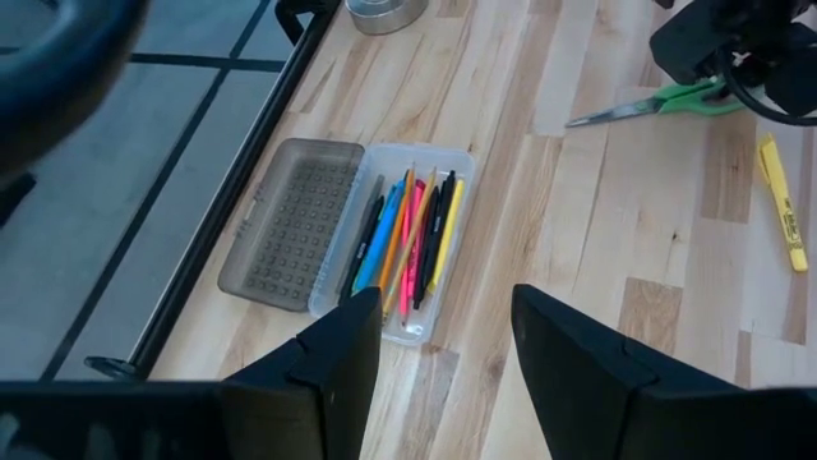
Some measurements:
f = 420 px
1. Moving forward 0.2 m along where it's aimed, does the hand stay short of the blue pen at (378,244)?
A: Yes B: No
A: Yes
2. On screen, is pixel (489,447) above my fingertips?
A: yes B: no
B: no
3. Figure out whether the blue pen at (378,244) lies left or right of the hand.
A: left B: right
A: left
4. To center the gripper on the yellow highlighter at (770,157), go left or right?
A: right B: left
A: right
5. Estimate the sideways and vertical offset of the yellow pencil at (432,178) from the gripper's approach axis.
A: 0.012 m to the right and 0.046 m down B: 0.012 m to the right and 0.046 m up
A: 0.012 m to the right and 0.046 m down
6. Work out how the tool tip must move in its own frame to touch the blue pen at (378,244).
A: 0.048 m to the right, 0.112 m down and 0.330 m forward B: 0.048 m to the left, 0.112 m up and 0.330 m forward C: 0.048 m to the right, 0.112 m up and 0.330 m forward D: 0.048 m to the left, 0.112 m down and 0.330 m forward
D: 0.048 m to the left, 0.112 m down and 0.330 m forward
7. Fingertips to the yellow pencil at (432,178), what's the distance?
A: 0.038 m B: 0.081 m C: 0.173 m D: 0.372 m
D: 0.372 m
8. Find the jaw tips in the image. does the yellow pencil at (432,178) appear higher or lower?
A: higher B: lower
A: higher
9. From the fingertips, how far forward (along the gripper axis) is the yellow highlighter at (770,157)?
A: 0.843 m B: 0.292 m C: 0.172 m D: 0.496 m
B: 0.292 m
